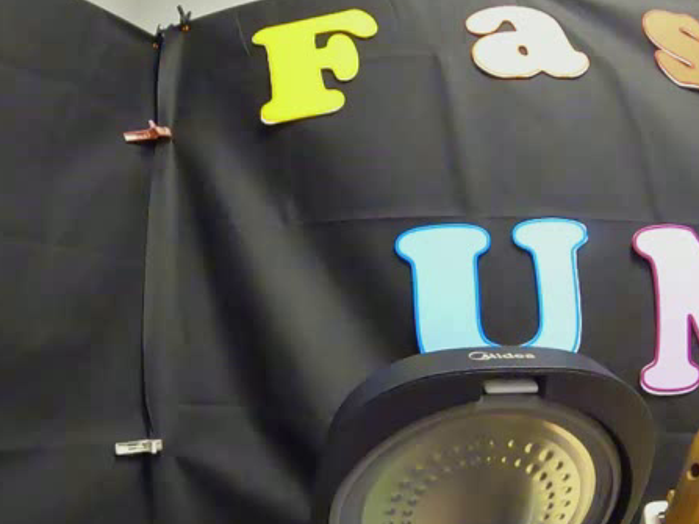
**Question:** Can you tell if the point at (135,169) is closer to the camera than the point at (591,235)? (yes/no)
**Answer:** no

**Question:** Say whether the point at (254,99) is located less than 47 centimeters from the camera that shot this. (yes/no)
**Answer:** no

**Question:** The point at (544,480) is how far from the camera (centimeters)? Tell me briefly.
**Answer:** 30.2 centimeters or so.

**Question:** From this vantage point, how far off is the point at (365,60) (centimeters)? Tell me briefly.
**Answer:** Roughly 99.7 centimeters.

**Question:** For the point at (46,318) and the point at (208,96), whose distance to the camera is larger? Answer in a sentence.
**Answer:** That's the point at (208,96).

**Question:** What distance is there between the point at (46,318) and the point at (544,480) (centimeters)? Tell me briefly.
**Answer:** 76.8 centimeters

